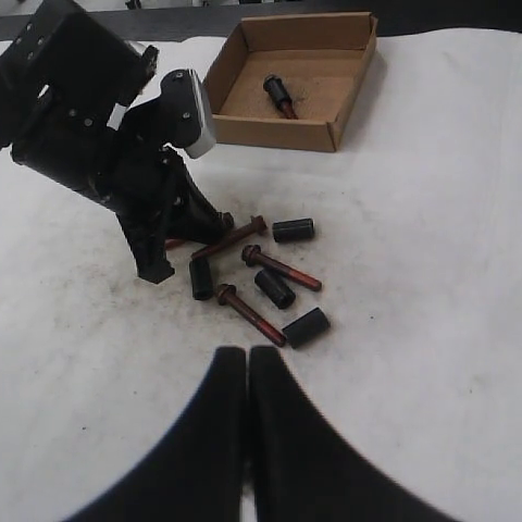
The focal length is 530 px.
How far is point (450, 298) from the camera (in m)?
0.39
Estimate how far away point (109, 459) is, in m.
0.41
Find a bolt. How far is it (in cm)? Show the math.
Position in the image: (227, 296)
Opposite edges: (218, 287), (279, 346)
Size in pixels = sqrt((279 - 218)^2 + (346 - 287)^2) = 85 px
Actual size: about 7.2 cm
Depth = focal length * actual size / size in pixels = 530 * 7.2 / 85 = 44.9 cm
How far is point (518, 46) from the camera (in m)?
0.51
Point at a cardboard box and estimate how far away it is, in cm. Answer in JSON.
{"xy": [319, 53], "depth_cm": 59.2}
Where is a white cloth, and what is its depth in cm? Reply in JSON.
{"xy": [48, 364], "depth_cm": 47.0}
